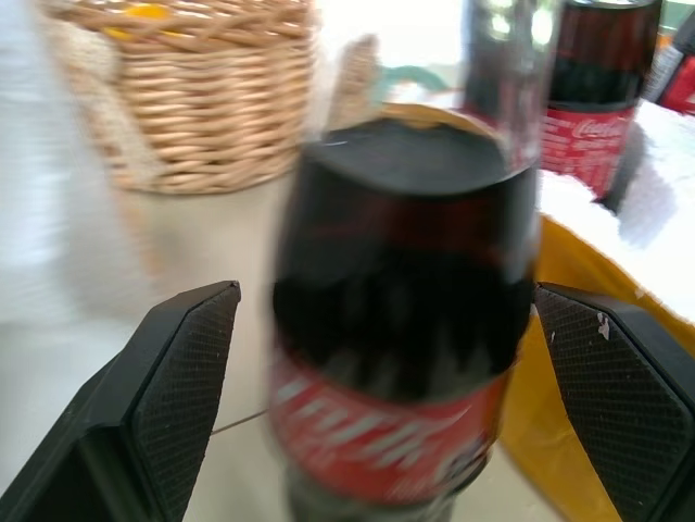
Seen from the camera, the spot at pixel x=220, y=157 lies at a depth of 28.0 centimetres.
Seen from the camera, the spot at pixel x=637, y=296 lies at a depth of 9.5 centimetres.
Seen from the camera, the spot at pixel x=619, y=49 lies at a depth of 12.7 centimetres.
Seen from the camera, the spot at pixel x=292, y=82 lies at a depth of 26.6 centimetres.
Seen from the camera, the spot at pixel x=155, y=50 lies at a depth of 23.6 centimetres.
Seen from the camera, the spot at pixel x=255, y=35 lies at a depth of 24.4 centimetres.
